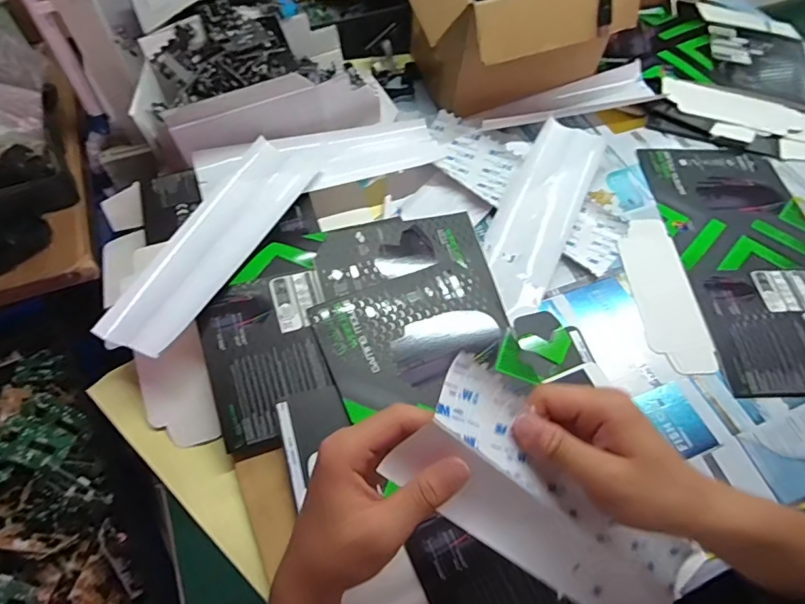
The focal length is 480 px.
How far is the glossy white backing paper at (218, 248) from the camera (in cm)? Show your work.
Endpoints: (292, 153), (123, 346)
Real size ≈ 26.2 cm
Size in pixels = sqrt((292 - 123)^2 + (346 - 153)^2) = 257 px
Depth = focal length * real size / size in pixels = 480 * 26.2 / 257 = 48.9 cm
